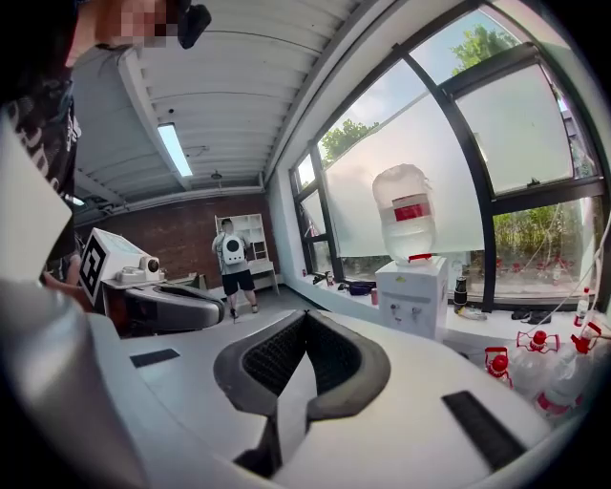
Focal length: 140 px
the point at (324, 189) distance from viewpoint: 6.6 feet
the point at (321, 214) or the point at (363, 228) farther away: the point at (321, 214)
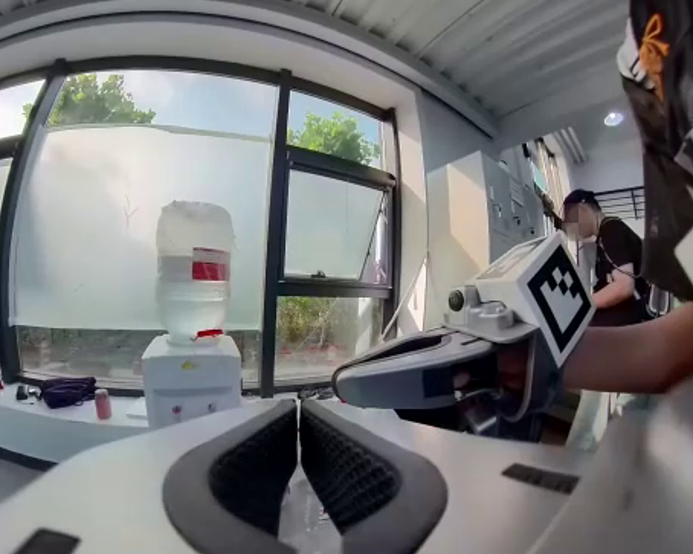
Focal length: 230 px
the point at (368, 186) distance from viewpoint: 5.6 feet
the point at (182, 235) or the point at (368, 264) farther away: the point at (368, 264)
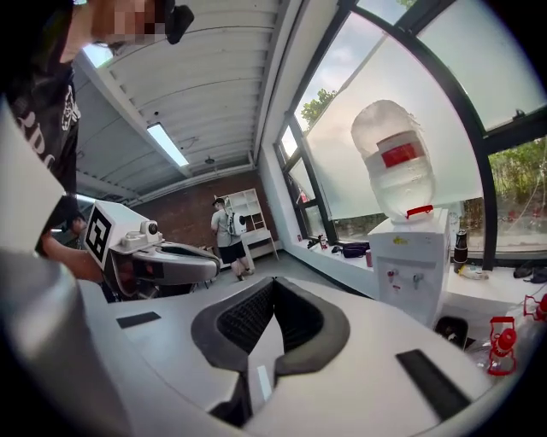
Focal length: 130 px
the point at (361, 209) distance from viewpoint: 4.0 feet
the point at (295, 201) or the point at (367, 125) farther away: the point at (295, 201)
